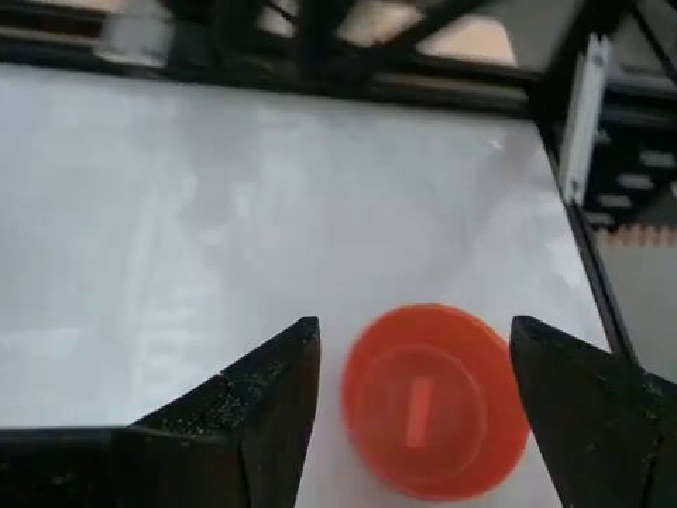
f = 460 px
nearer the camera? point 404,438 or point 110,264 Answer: Point 404,438.
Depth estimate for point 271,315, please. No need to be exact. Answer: 344 millimeters.
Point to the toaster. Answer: I can't find the toaster in this picture.
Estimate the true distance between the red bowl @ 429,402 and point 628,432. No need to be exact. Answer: 264 millimeters.
